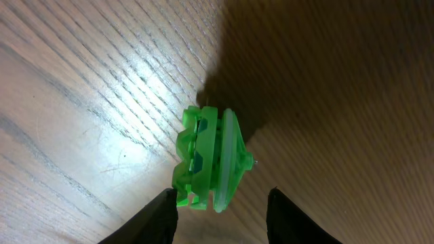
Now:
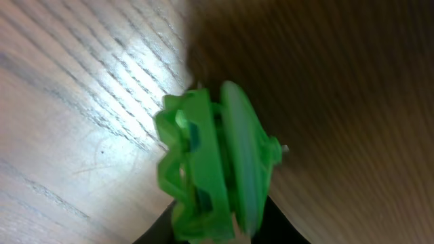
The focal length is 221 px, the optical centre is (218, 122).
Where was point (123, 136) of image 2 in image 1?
[141, 144]
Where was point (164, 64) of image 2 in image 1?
[173, 93]
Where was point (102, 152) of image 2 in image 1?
[125, 155]
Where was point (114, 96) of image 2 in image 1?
[136, 115]
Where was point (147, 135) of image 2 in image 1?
[158, 143]
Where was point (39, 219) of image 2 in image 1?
[70, 209]
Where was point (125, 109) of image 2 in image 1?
[144, 124]
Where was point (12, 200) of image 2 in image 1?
[52, 192]
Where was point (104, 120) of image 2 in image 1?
[127, 132]
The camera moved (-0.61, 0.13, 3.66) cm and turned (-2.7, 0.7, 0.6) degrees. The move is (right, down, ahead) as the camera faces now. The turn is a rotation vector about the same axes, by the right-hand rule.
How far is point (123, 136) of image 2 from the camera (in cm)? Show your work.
Match in image 1: (141, 144)
Lens distortion: small
Without the rotation = (141, 144) rotated by (2.7, -0.7, -0.6) degrees = (138, 134)
Disparity in x = 138 - 123 = 15 px
Pixels from centre = 138 - 218 = -80 px
Depth = (focal length * move right - pixels from centre * move ahead) / disparity = (221 * (-0.61) - (-80) * 3.66) / 15 = (-134.81 - (-292.8)) / 15 = 157.99 / 15 = 10.5 cm
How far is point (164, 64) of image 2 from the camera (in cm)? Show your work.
Match in image 1: (173, 93)
Lens distortion: small
Without the rotation = (173, 93) rotated by (2.7, -0.7, -0.6) degrees = (169, 83)
Disparity in y = 83 - 64 = 19 px
Pixels from centre = 83 - 122 = -39 px
Depth = (focal length * move down - pixels from centre * move ahead) / disparity = (221 * 0.13 - (-39) * 3.66) / 19 = (28.73 - (-142.74)) / 19 = 171.47 / 19 = 9.0 cm
